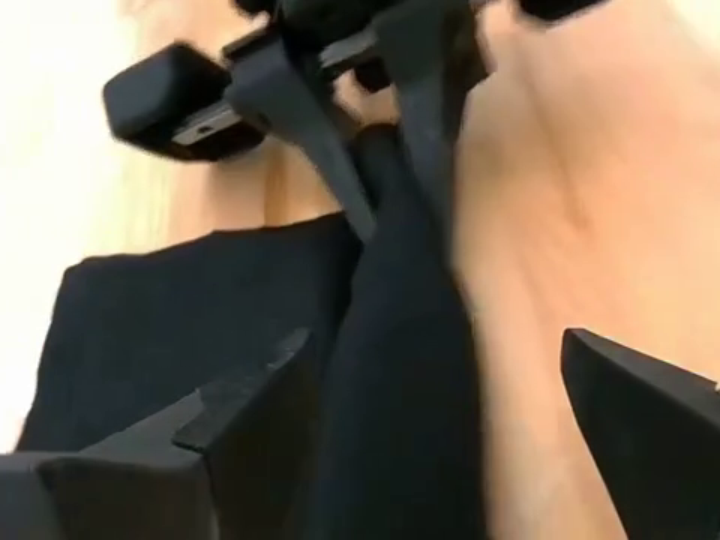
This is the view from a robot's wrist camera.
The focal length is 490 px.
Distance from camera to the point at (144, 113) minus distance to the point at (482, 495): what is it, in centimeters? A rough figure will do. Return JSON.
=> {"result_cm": 6}
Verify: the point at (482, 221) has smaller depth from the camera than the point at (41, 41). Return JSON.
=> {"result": true}
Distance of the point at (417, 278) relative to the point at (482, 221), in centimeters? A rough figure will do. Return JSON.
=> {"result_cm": 4}
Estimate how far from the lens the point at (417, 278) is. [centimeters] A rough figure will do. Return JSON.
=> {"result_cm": 17}
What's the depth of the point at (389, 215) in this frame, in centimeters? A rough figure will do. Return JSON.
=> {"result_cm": 18}
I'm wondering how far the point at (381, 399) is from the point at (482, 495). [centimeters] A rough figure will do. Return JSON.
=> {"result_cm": 4}
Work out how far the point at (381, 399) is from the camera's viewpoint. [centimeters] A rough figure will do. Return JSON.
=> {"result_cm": 16}
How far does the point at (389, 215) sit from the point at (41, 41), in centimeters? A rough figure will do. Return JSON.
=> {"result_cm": 35}
